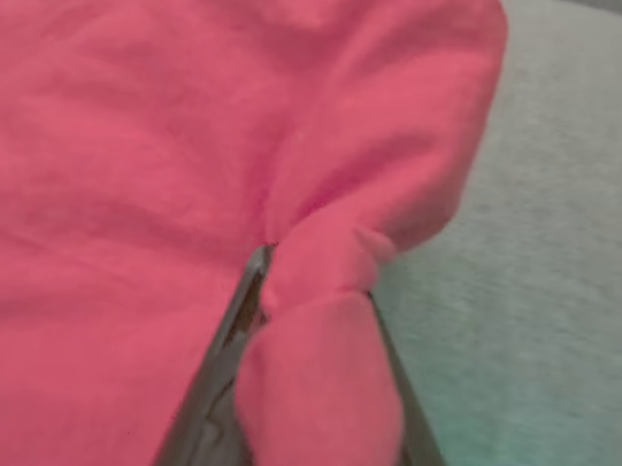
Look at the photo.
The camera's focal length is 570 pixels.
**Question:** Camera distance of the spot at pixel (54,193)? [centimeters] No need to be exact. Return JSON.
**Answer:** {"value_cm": 11}

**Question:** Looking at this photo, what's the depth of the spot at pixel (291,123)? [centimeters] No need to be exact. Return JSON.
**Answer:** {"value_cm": 12}

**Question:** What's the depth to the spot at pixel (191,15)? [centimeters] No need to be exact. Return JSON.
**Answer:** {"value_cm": 12}

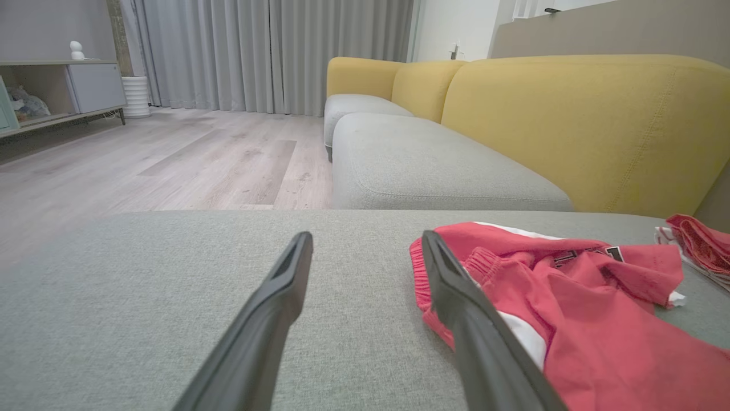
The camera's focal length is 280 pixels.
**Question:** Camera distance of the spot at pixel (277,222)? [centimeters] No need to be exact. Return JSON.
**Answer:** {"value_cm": 36}

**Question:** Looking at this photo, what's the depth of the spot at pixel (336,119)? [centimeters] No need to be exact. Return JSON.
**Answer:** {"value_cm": 169}

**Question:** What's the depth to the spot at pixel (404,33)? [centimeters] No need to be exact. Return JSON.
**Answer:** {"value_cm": 319}

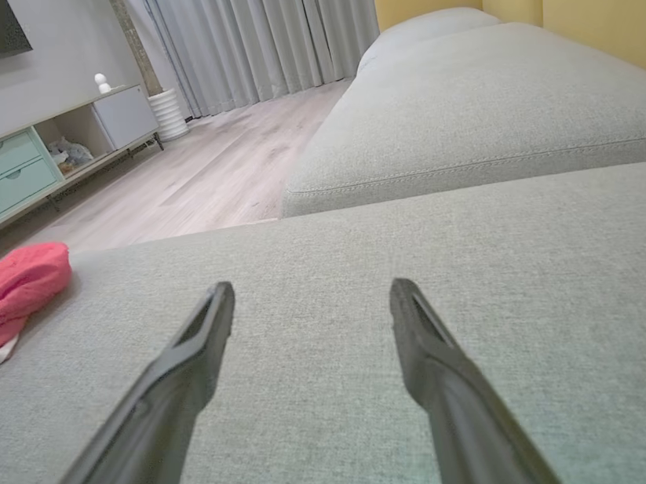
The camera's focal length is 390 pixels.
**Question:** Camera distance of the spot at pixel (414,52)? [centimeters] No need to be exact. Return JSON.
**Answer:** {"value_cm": 111}

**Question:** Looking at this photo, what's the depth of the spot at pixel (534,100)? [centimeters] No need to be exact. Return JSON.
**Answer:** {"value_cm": 51}

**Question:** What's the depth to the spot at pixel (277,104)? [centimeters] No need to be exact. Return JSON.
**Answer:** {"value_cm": 322}

